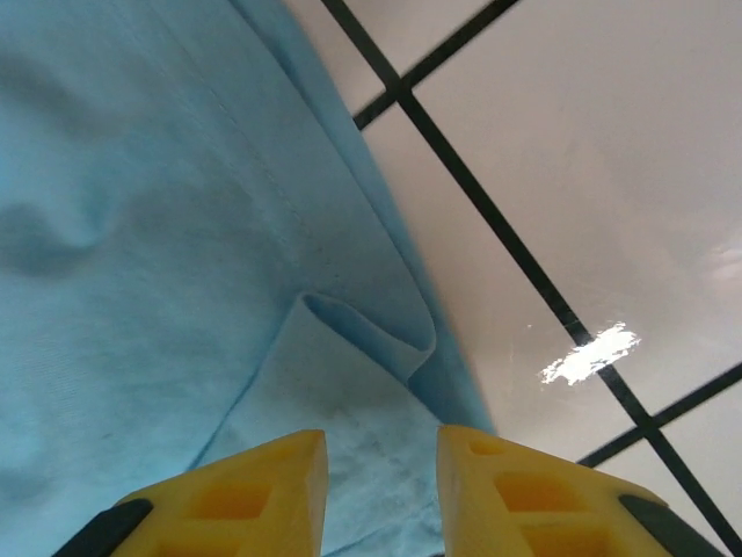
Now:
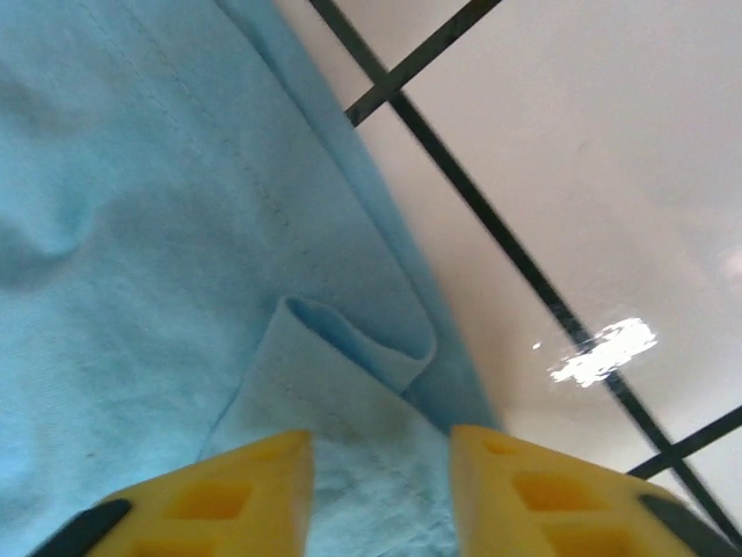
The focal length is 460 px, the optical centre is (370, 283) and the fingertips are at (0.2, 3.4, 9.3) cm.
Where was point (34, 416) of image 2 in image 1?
[51, 399]
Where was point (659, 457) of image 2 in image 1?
[636, 430]
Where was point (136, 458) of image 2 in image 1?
[150, 441]
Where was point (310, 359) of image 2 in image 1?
[321, 348]
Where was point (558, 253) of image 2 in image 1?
[553, 252]
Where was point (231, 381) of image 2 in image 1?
[245, 369]
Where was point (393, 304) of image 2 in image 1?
[399, 300]
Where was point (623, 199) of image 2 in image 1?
[610, 201]
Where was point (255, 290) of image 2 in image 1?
[270, 284]
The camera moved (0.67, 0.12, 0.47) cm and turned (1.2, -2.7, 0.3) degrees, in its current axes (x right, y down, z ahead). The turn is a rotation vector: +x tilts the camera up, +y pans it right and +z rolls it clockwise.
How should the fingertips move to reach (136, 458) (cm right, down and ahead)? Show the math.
In image 1: (150, 441)
Lens distortion: small
With the camera's turn undone = (150, 441) rotated by (-1.2, 2.7, -0.3) degrees = (175, 449)
Shift in x = 175 - 136 = 39 px
Pixels from centre = 175 - 370 = -195 px
Depth = (focal length * move right - pixels from centre * move ahead) / shift = (460 * 0.67 - (-195) * 0.47) / 39 = (308.2 - (-91.65)) / 39 = 399.85 / 39 = 10.3 cm
Right of the camera = (x - centre x) * depth / focal length = (136 - 370) * 10.3 / 460 = -5.2 cm
Down from the camera = (y - centre y) * depth / focal length = (458 - 283) * 10.3 / 460 = 3.9 cm
From the fingertips = (right, down, depth) - fingertips = (-5.2, 3.9, 10.3) - (0.2, 3.4, 9.3) = (-5.4, 0.5, 1.0) cm
Would the fingertips close on that exact spot? no
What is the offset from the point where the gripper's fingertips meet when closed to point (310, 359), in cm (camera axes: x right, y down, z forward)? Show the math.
In image 1: (321, 348)
Lens distortion: small
With the camera's turn undone = (321, 348) rotated by (-1.2, 2.7, -0.3) degrees = (343, 358)
Shift in x = 343 - 310 = 33 px
Pixels from centre = 343 - 370 = -27 px
Depth = (focal length * move right - pixels from centre * move ahead) / shift = (460 * 0.67 - (-27) * 0.47) / 33 = (308.2 - (-12.69)) / 33 = 320.89 / 33 = 9.7 cm
Right of the camera = (x - centre x) * depth / focal length = (310 - 370) * 9.7 / 460 = -1.3 cm
Down from the camera = (y - centre y) * depth / focal length = (359 - 283) * 9.7 / 460 = 1.6 cm
From the fingertips = (right, down, depth) - fingertips = (-1.3, 1.6, 9.7) - (0.2, 3.4, 9.3) = (-1.5, -1.8, 0.4) cm
Would the fingertips close on that exact spot? maybe
